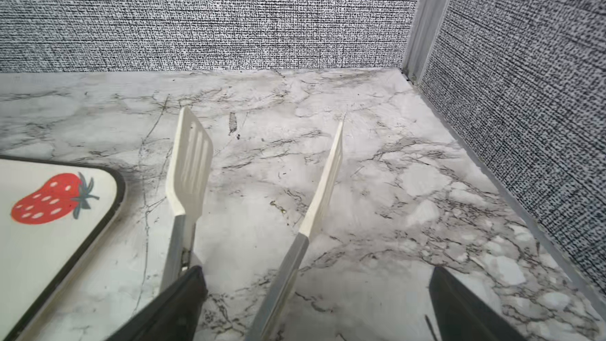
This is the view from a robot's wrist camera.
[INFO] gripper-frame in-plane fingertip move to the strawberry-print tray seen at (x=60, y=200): left 24.1 cm / down 4.2 cm
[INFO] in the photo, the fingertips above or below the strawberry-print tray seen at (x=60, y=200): below
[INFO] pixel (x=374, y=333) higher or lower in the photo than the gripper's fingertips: lower
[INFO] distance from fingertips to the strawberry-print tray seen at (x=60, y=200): 26.5 cm
